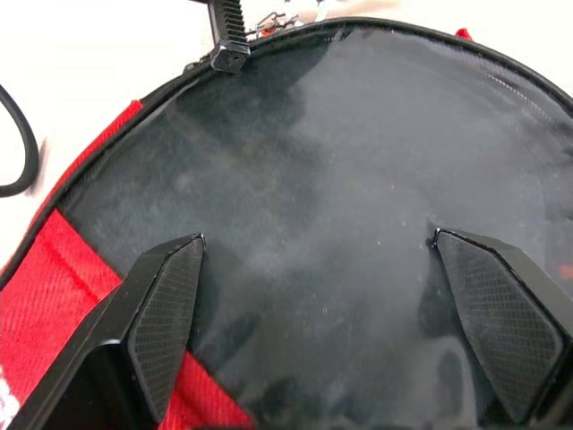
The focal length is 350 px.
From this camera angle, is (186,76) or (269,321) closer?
(269,321)

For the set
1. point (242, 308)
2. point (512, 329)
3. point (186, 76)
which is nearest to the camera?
point (512, 329)

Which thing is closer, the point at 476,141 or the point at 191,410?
the point at 191,410

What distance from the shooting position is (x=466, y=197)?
0.113m

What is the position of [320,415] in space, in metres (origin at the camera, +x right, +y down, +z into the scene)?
(0.010, 0.050, 0.088)

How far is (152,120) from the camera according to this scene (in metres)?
0.125

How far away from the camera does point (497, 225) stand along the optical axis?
108 millimetres

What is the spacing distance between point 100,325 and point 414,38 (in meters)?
0.148

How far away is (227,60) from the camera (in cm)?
13.4

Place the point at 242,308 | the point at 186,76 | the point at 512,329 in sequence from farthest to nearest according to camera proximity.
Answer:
the point at 186,76 → the point at 242,308 → the point at 512,329

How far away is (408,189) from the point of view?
0.375 feet

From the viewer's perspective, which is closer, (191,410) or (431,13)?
(191,410)

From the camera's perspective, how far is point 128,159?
0.116 meters

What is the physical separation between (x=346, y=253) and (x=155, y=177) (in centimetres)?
6.5

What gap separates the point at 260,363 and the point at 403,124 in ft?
0.304

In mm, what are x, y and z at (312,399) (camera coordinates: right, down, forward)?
(8, 47, 90)

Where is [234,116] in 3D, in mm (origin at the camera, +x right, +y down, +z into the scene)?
(-17, -35, 126)

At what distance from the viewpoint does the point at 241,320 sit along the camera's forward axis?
0.094 meters

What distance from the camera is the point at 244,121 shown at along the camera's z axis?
0.412ft

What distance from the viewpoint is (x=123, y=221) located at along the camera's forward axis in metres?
0.109

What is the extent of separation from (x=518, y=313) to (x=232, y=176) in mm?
85

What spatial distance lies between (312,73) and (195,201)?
0.221ft

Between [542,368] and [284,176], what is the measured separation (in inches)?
3.22
